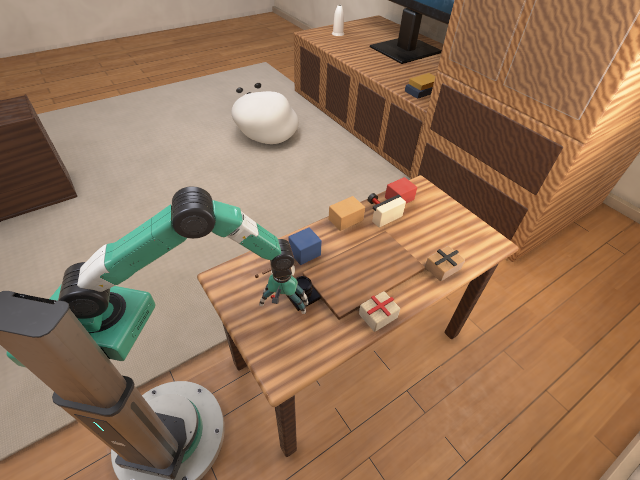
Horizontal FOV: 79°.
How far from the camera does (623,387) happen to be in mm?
1995

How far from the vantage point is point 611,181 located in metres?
2.710

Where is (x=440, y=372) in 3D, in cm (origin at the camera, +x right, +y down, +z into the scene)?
(62.8, 69.1, 202.0)

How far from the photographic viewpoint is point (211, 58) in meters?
4.669

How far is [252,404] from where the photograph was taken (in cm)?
187.8

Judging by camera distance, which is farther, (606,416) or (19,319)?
(606,416)

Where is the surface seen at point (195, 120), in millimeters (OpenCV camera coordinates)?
(-1165, -1118, 3626)

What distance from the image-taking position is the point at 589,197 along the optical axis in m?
2.634

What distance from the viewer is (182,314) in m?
2.183

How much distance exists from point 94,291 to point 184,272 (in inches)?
55.53

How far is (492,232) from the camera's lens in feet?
5.550

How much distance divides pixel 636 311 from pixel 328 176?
7.209ft

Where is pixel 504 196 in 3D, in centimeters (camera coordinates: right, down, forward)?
(114.1, -26.9, 239.7)

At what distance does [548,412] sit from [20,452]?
8.021ft

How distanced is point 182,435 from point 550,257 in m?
2.444

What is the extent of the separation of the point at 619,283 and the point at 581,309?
1.302ft

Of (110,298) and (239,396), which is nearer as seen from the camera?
(110,298)

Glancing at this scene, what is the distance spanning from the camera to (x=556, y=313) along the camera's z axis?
7.533ft

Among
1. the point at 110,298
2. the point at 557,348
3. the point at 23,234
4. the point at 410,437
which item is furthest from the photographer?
the point at 23,234

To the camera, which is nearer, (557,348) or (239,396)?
(239,396)

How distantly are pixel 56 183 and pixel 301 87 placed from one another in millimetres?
2374

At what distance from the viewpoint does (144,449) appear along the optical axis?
53.17 inches

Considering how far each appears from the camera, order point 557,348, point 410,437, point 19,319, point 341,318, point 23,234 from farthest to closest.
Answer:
point 23,234
point 557,348
point 410,437
point 341,318
point 19,319
